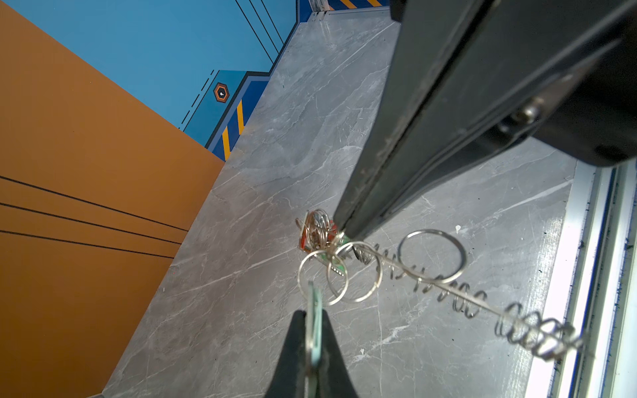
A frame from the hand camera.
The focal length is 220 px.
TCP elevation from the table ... 13.2 inches
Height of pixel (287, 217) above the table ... 0.0 inches
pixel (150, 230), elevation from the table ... 3.6 inches
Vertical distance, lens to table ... 17.1 inches
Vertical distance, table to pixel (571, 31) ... 15.3 inches
